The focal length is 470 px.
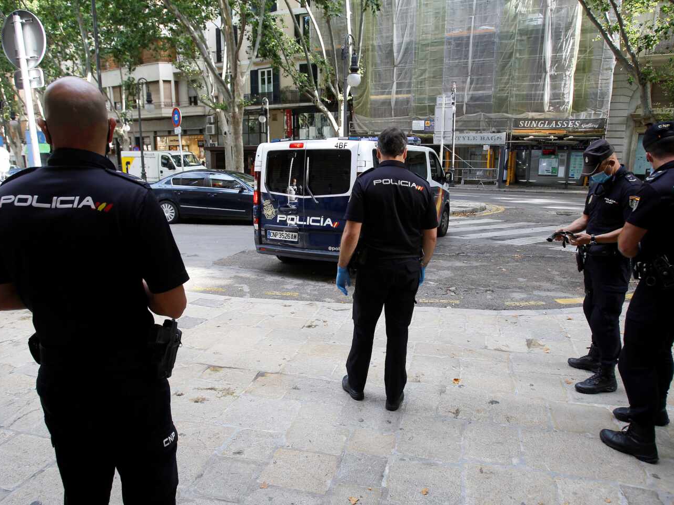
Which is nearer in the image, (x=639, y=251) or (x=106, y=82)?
(x=639, y=251)

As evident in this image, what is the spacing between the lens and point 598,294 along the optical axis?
3.37m

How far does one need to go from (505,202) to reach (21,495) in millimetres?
18331

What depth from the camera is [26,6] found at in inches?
837

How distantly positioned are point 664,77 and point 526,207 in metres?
7.15

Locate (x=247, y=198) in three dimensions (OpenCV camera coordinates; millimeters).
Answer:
(-2281, -1381, 12033)

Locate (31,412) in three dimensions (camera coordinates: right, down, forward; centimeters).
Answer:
(-201, 105, 313)

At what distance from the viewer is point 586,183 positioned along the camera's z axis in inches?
967

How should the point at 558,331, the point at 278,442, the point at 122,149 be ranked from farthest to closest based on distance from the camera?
1. the point at 122,149
2. the point at 558,331
3. the point at 278,442

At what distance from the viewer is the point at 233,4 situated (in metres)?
15.9

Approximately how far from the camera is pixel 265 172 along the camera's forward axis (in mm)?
7258

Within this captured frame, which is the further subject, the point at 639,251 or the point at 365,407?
the point at 365,407

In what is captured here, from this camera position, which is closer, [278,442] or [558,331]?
[278,442]

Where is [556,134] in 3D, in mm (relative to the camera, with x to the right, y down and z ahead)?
(11629, -6265, 24485)

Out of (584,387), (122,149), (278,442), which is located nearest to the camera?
(278,442)

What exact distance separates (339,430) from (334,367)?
925 mm

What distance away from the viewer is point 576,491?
7.65 ft

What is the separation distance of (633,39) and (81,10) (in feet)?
73.8

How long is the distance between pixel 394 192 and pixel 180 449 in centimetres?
198

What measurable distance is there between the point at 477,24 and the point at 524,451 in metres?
26.2

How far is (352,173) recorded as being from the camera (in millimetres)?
6626

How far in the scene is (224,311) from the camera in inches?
212

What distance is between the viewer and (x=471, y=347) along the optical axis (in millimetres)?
4258
